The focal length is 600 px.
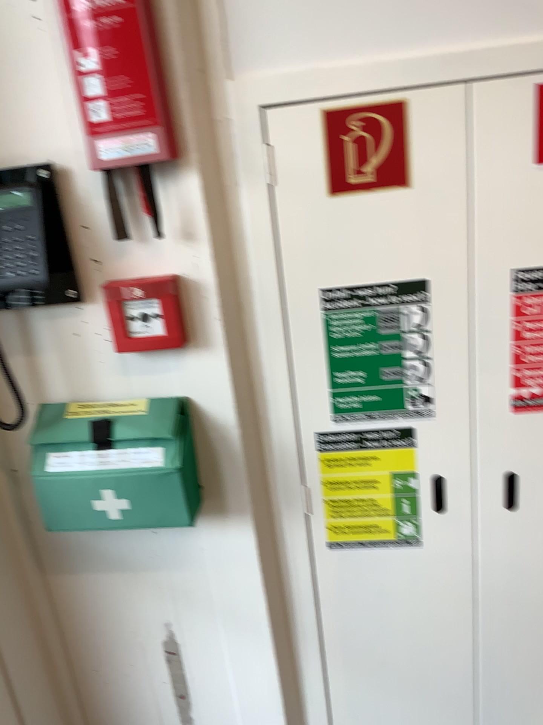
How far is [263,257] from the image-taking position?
113 cm

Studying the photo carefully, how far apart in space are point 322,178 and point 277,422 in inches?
19.3

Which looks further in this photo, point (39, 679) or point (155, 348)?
point (39, 679)

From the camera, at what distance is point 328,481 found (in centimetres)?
127

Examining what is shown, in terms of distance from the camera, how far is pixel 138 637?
1413 millimetres

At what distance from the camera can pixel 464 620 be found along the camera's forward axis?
1355 millimetres

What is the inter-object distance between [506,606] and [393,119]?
1054 mm

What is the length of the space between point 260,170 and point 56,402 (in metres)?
0.62

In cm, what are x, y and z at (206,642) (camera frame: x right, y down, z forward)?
(-15, 67, 140)

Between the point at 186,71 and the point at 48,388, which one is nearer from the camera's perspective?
the point at 186,71

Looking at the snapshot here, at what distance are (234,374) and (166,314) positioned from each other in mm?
179

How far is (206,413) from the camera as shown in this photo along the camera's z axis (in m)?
1.21

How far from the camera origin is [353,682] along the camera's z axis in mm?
1437

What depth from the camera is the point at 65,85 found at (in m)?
1.03

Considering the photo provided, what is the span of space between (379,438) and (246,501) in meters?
0.31

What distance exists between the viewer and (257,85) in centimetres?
104

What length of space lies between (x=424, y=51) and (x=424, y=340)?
1.66ft

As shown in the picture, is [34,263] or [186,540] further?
[186,540]

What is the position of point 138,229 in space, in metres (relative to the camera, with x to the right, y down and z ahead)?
(-0.24, -0.23, 1.10)

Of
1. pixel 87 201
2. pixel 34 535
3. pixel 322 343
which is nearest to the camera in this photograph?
pixel 87 201

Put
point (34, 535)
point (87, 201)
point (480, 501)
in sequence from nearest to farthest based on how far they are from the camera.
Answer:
point (87, 201) → point (480, 501) → point (34, 535)

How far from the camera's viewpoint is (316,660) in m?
1.43

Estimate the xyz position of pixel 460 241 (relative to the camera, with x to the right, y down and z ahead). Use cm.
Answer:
(35, -21, 110)
